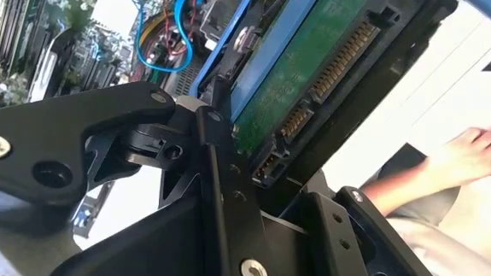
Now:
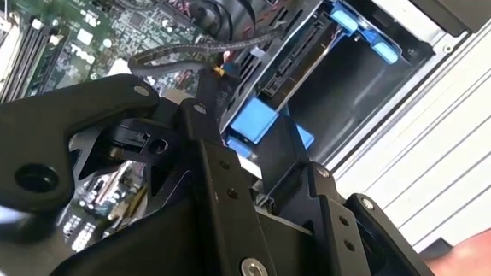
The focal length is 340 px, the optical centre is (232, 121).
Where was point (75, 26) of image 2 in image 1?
out of view
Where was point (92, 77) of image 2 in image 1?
[82, 7]
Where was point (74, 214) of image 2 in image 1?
hidden
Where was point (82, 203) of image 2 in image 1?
hidden
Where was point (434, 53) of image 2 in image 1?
out of view
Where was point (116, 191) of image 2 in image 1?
hidden
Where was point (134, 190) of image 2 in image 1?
hidden
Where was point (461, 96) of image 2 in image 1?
hidden
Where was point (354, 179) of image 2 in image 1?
hidden
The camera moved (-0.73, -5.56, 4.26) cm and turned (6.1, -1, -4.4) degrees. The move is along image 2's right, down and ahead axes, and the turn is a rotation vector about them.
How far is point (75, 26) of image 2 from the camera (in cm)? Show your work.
In image 1: out of view, so can't triangulate
Depth by eye ≈ 33.9 cm
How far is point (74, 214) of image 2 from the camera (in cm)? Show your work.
In image 1: hidden, so can't triangulate
Depth by eye ≈ 42.6 cm
